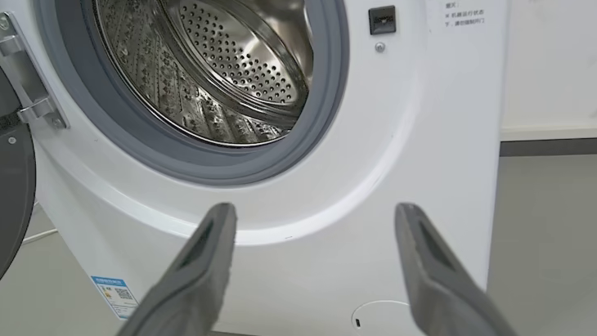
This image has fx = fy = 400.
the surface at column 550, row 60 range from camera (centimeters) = 84.3
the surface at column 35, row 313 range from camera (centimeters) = 83.2
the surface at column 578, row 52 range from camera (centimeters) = 82.2
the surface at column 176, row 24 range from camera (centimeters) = 79.1
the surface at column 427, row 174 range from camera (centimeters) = 39.4
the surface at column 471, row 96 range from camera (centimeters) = 34.4
